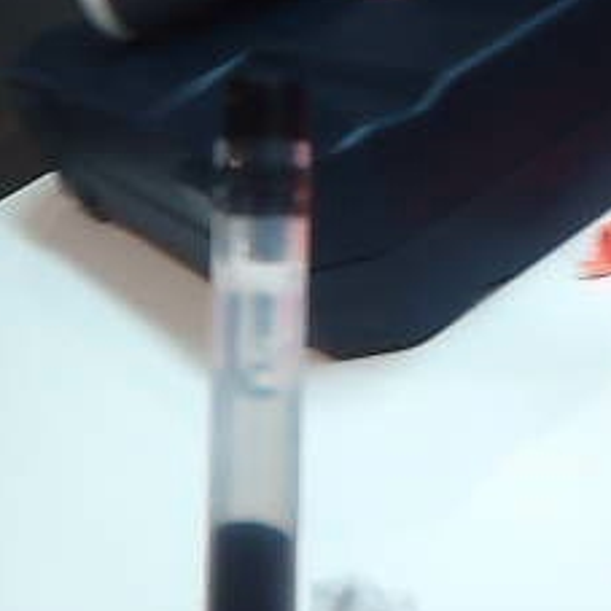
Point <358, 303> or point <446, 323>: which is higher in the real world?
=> Point <358, 303>
